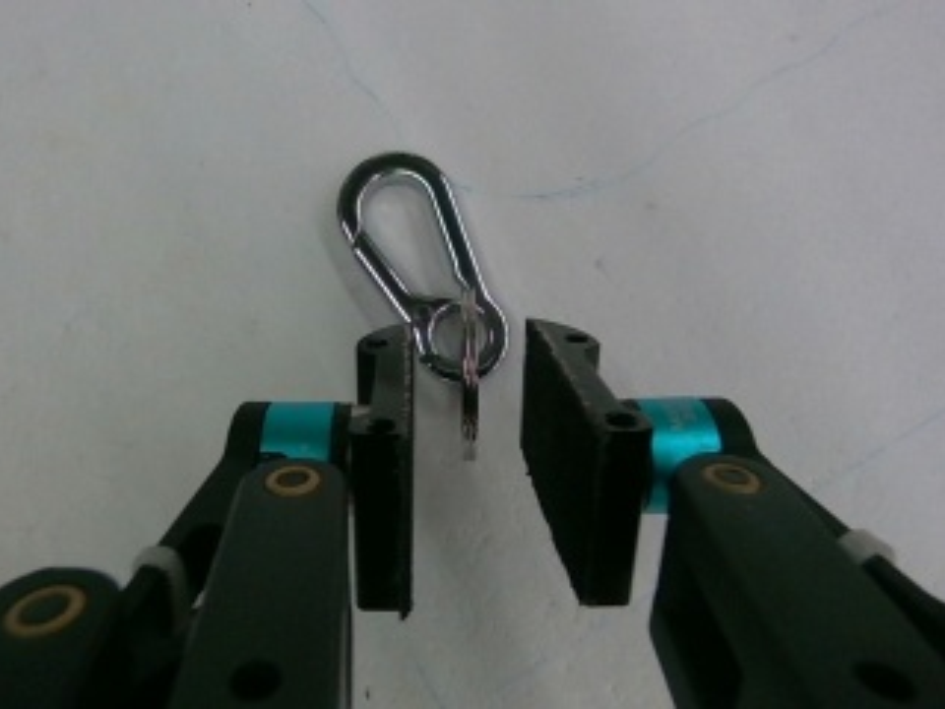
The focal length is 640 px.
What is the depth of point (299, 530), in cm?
6.1
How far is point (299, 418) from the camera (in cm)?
8.2
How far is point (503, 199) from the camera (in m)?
0.129
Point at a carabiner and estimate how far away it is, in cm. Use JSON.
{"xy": [388, 169], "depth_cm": 12.9}
